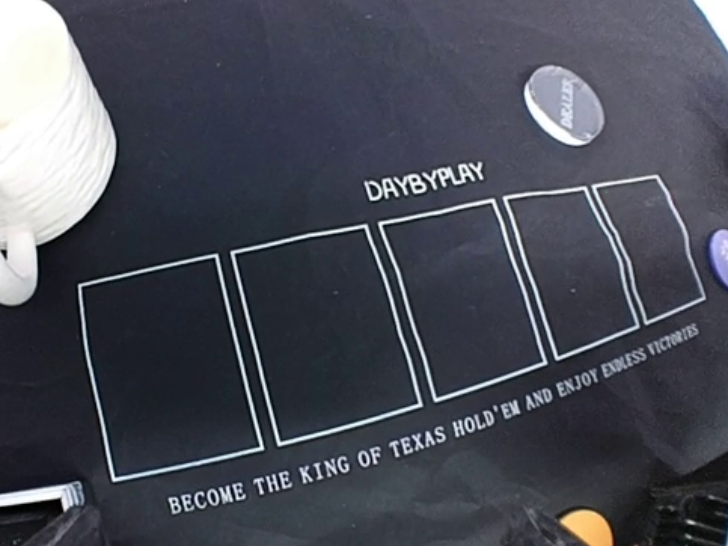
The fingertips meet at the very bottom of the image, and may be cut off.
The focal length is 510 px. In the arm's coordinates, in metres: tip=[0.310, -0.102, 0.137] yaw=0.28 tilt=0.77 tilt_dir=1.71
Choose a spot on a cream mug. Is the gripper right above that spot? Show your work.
Cream mug: pixel (33, 133)
Where the gripper would land: (265, 485)
Gap right in the image ~ -0.097 m
Gap up in the image ~ 0.128 m
Image right, in the arm's axes = (cos(yaw), sin(yaw)) = (cos(0.28), sin(0.28)) = (0.961, 0.276)
Image up, in the arm's axes = (-sin(yaw), cos(yaw)) = (-0.276, 0.961)
Move = gap right * image right + gap up * image up = -0.097 * (0.961, 0.276) + 0.128 * (-0.276, 0.961) = (-0.129, 0.096) m
Target = tip + move = (0.310, -0.102) + (-0.129, 0.096) = (0.181, -0.006) m
Length of the move = sqrt((-0.129)**2 + 0.096**2) = 0.161 m
Lined up (within 0.02 m)? 0.161 >= 0.02, so no
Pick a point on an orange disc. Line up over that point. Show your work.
Orange disc: pixel (584, 522)
Where the gripper would land: (265, 485)
Gap right in the image ~ 0.166 m
Gap up in the image ~ -0.033 m
Image right, in the arm's axes = (cos(yaw), sin(yaw)) = (cos(0.28), sin(0.28)) = (0.961, 0.276)
Image up, in the arm's axes = (-sin(yaw), cos(yaw)) = (-0.276, 0.961)
Move = gap right * image right + gap up * image up = 0.166 * (0.961, 0.276) + (-0.033) * (-0.276, 0.961) = (0.169, 0.014) m
Target = tip + move = (0.310, -0.102) + (0.169, 0.014) = (0.479, -0.088) m
Length of the move = sqrt(0.169**2 + 0.014**2) = 0.170 m
Lined up to begin with (within 0.02 m)? 0.170 >= 0.02, so no
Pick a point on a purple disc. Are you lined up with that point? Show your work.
Purple disc: pixel (727, 255)
Where the gripper would land: (265, 485)
Gap right in the image ~ 0.334 m
Gap up in the image ~ 0.127 m
Image right, in the arm's axes = (cos(yaw), sin(yaw)) = (cos(0.28), sin(0.28)) = (0.961, 0.276)
Image up, in the arm's axes = (-sin(yaw), cos(yaw)) = (-0.276, 0.961)
Move = gap right * image right + gap up * image up = 0.334 * (0.961, 0.276) + 0.127 * (-0.276, 0.961) = (0.286, 0.214) m
Target = tip + move = (0.310, -0.102) + (0.286, 0.214) = (0.596, 0.112) m
Length of the move = sqrt(0.286**2 + 0.214**2) = 0.357 m
Lined up (within 0.02 m)? 0.357 >= 0.02, so no
